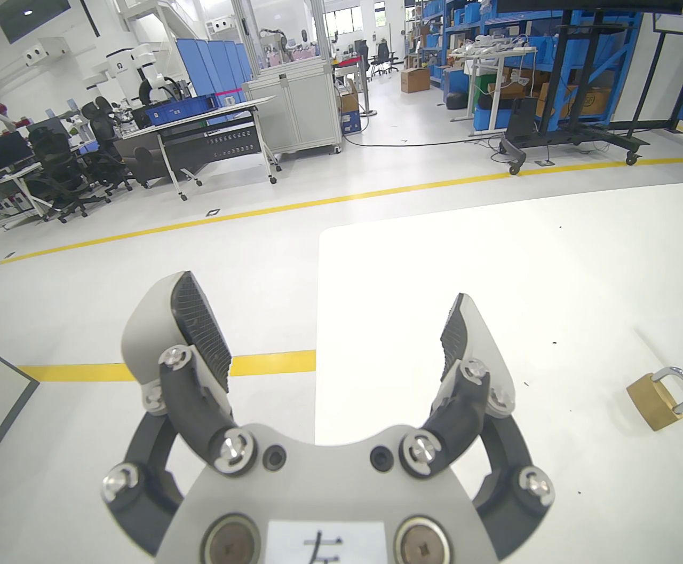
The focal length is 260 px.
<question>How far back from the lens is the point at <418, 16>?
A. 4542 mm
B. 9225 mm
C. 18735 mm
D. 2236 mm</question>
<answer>A</answer>
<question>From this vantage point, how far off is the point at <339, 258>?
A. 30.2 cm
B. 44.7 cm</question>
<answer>B</answer>
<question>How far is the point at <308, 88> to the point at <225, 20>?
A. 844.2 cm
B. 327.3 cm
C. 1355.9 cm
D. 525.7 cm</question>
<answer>B</answer>
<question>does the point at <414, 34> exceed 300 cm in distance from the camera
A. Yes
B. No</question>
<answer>A</answer>
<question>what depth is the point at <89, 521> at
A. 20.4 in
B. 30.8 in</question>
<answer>B</answer>
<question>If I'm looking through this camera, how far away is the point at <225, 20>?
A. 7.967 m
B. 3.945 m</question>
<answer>B</answer>
